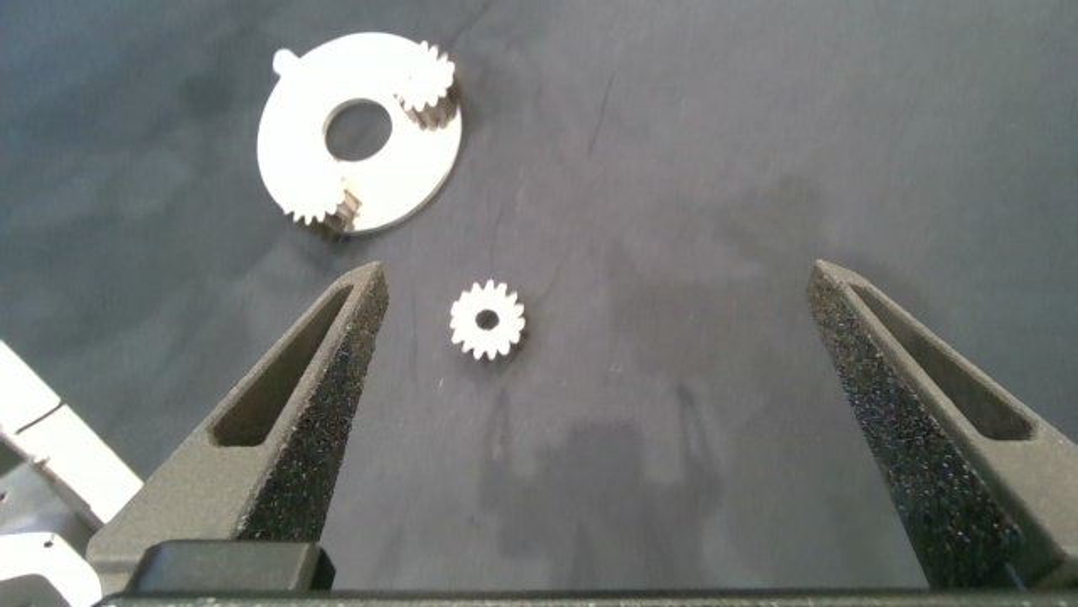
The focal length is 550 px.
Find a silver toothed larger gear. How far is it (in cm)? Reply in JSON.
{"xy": [489, 311], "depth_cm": 30.8}
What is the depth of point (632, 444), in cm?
30.7
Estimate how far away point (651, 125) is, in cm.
34.2
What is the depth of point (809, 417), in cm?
30.0
